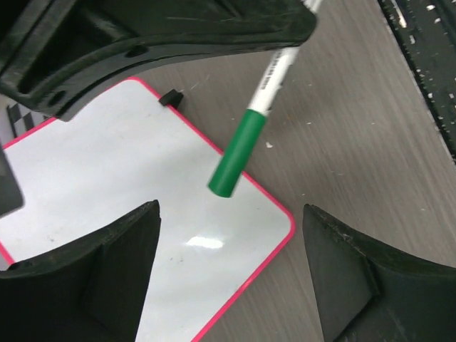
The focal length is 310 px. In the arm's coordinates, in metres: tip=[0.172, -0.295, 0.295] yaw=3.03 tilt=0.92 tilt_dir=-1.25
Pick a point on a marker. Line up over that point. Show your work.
Marker: pixel (239, 151)
Where the gripper would land: (337, 174)
Offset right in the picture ≈ 0.008 m (measured in the arm's xy plane; from this camera angle, the point appears left of the landing spot)
Offset up in the picture ≈ 0.028 m
Picture right, in the arm's axes = (cos(yaw), sin(yaw)) = (cos(3.03), sin(3.03)) = (-0.994, 0.111)
Picture up, in the arm's axes = (-sin(yaw), cos(yaw)) = (-0.111, -0.994)
Move = offset right × picture right + offset up × picture up = 0.008 × (-0.994, 0.111) + 0.028 × (-0.111, -0.994) = (-0.011, -0.027) m
New position = tip + move = (0.172, -0.295) + (-0.011, -0.027) = (0.161, -0.322) m
Length of the move = √((-0.011)² + (-0.027)²) = 0.029 m
Lined up to begin with (within 0.02 m)? 0.029 ≥ 0.02, so no
